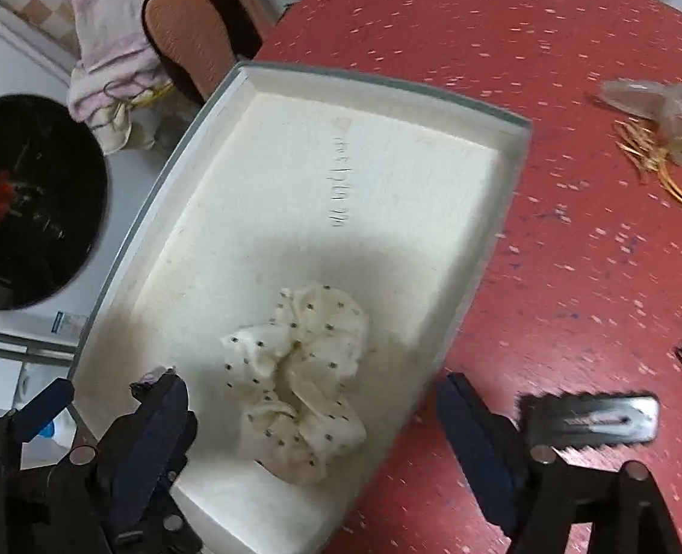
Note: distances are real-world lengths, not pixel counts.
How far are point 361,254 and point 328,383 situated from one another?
71mm

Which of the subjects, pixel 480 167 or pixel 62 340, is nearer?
pixel 480 167

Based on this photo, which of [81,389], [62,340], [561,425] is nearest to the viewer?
[561,425]

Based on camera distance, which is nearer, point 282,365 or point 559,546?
point 559,546

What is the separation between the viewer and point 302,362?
0.166 metres

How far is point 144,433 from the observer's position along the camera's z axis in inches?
3.00

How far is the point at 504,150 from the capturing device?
0.612 feet

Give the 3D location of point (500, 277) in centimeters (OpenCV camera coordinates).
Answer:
(8.0, 0.0, 17.6)

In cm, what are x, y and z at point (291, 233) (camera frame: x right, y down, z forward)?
(-2.9, -2.5, 21.4)

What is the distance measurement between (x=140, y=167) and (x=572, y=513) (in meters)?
0.985

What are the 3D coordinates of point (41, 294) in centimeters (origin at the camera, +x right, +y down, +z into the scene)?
(-70.8, 3.9, 67.4)

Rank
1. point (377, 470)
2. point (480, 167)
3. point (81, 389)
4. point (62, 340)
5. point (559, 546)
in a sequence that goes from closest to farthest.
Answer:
1. point (559, 546)
2. point (377, 470)
3. point (480, 167)
4. point (81, 389)
5. point (62, 340)

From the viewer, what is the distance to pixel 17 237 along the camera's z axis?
0.566m

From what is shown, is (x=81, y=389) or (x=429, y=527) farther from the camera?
(x=81, y=389)

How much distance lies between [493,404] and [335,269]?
10.7cm

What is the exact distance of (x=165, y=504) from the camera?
0.104m

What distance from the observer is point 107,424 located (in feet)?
0.697

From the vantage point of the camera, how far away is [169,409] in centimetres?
9.1

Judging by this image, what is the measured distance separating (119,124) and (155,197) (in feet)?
1.250

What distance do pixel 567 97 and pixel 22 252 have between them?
3.060 ft

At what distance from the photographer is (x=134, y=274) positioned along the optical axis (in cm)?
23.1

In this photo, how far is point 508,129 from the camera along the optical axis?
17.0 centimetres

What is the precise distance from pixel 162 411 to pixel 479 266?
13.8 centimetres
